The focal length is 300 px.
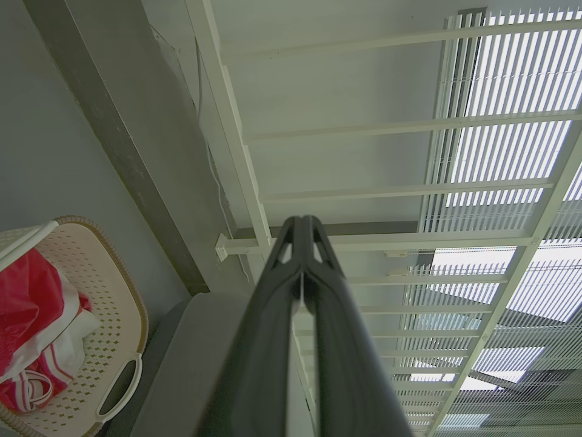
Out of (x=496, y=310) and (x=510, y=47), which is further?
(x=496, y=310)

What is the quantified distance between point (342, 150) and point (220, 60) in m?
0.54

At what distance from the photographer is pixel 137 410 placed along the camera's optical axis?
1.825 ft

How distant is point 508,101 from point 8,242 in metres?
1.05

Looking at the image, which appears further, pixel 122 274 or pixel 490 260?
pixel 490 260

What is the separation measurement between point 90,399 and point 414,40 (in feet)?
2.71

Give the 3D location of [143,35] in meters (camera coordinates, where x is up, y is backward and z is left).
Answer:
(0.420, -0.654, 0.339)

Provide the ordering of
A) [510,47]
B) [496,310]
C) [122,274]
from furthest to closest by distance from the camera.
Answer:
[496,310], [510,47], [122,274]

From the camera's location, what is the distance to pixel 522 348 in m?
1.48

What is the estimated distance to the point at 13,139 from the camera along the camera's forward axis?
43.6 cm

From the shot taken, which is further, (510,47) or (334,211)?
(334,211)

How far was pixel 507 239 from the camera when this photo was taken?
34.76 inches

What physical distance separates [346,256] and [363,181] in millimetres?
317

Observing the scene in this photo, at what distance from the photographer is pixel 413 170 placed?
41.43 inches

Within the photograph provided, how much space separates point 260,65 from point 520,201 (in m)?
0.91

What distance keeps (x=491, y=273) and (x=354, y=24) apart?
962mm

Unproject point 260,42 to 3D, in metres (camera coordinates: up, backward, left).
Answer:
(0.476, -0.782, 0.083)

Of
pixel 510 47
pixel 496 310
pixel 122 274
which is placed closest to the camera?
pixel 122 274

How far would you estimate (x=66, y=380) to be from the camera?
1.507ft

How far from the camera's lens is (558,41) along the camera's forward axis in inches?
25.86

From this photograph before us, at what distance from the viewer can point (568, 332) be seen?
136.7cm

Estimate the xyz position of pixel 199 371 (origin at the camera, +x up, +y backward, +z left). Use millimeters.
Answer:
(-306, -598, 184)

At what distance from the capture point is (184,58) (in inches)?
32.50
